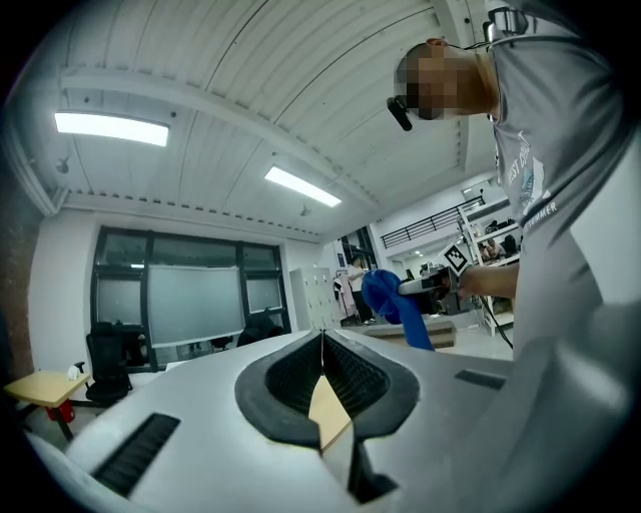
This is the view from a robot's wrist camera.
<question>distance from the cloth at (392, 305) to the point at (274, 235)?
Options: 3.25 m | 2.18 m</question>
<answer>3.25 m</answer>
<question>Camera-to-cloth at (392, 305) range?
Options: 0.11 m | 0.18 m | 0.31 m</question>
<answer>0.31 m</answer>
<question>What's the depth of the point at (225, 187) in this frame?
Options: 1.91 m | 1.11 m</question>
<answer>1.91 m</answer>
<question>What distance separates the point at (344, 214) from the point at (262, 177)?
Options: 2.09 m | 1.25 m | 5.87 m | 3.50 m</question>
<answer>2.09 m</answer>
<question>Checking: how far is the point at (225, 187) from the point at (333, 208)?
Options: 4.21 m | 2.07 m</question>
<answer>2.07 m</answer>
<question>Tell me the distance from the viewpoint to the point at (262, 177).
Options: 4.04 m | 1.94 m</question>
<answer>1.94 m</answer>
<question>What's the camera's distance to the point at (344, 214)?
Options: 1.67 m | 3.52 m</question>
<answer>3.52 m</answer>
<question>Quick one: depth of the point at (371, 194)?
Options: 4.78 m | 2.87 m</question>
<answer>2.87 m</answer>
